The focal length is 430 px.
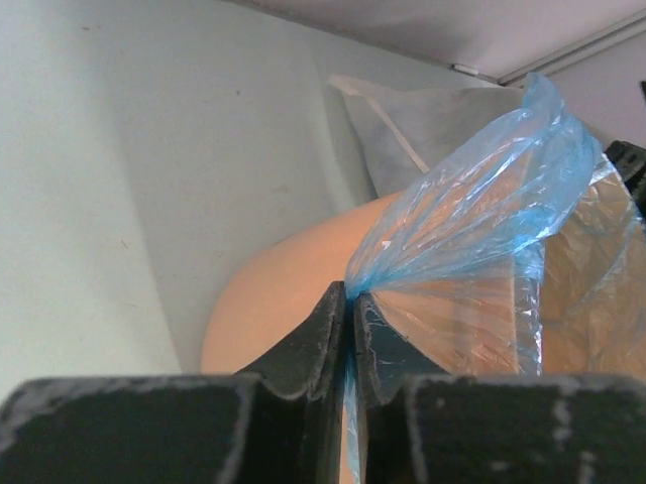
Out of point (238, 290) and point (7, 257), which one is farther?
point (238, 290)

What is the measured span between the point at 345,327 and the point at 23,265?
0.786ft

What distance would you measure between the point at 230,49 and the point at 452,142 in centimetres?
23.1

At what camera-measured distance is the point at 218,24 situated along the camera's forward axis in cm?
38.5

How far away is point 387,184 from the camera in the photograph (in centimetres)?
43.8

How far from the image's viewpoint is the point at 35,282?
10.40 inches

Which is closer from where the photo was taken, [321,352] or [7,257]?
[321,352]

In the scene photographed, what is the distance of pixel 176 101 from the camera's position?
0.345 metres

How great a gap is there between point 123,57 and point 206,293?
182 millimetres

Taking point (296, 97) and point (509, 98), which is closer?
point (296, 97)

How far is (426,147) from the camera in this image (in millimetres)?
423

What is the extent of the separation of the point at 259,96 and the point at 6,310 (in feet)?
0.842

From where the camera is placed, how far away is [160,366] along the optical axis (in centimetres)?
30.0

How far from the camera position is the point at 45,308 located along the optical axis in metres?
0.264

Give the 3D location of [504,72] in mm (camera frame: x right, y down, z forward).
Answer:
(337, -316, 782)

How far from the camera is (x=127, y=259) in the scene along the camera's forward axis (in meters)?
0.299

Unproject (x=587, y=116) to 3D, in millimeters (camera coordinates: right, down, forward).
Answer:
(470, -223, 735)
